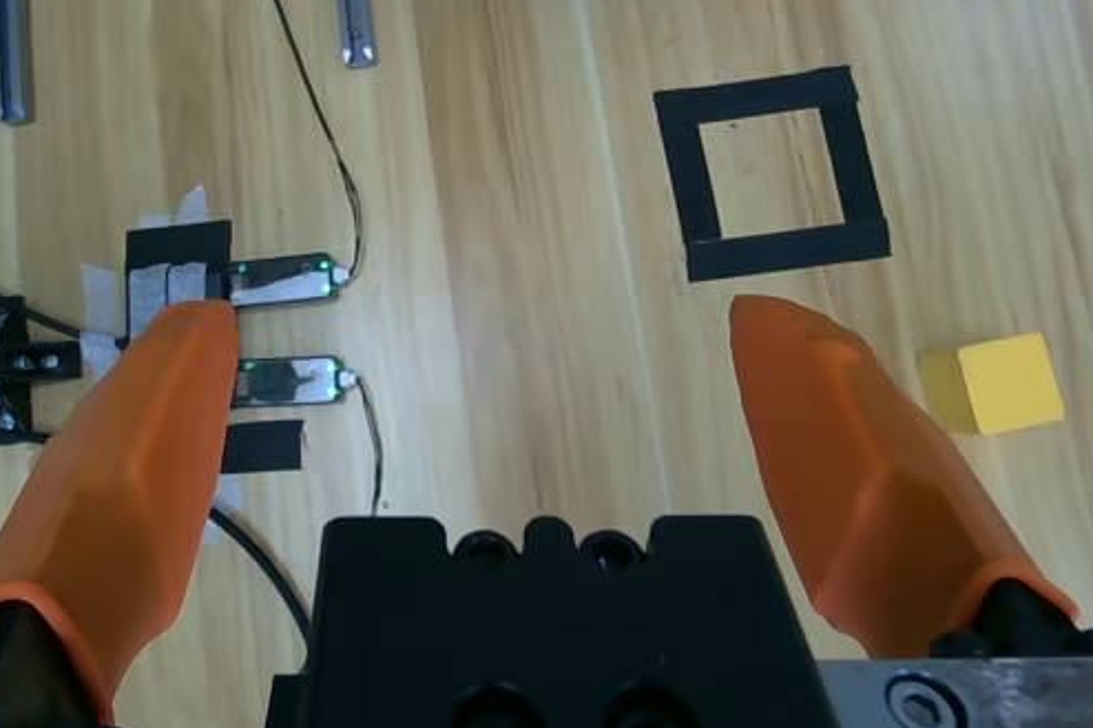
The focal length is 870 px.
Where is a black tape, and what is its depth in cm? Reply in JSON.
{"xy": [821, 89], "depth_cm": 44.8}
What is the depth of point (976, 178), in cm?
43.6
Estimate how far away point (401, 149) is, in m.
0.454
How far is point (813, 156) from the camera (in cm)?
44.2
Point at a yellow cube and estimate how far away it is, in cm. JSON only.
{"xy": [990, 388], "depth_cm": 38.0}
